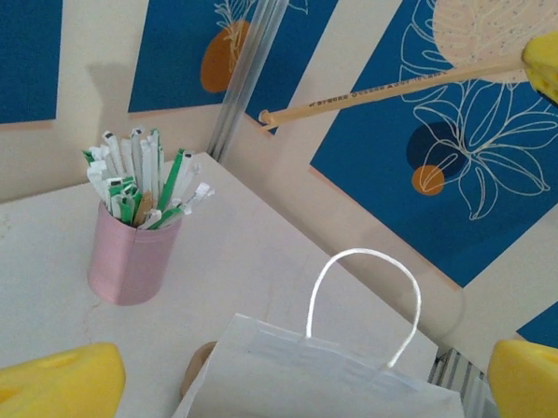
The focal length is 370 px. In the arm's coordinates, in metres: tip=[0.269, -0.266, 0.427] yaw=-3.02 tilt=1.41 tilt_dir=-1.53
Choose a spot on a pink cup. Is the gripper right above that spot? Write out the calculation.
Pink cup: pixel (131, 261)
Going straight down, the gripper lands: below the picture
Error right in the picture ≈ -0.102 m
Error up in the picture ≈ 0.296 m
Picture right, in the arm's axes = (cos(yaw), sin(yaw)) = (cos(-3.02), sin(-3.02)) = (-0.993, -0.121)
Picture up, in the arm's axes = (-sin(yaw), cos(yaw)) = (0.121, -0.993)
Move = error right * picture right + error up * picture up = -0.102 * (-0.993, -0.121) + 0.296 * (0.121, -0.993) = (0.137, -0.282) m
Target = tip + move = (0.269, -0.266) + (0.137, -0.282) = (0.406, -0.548) m
Distance to move = sqrt(0.137^2 + (-0.282)^2) = 0.314 m
Lined up (within 0.02 m)? 0.314 >= 0.02, so no
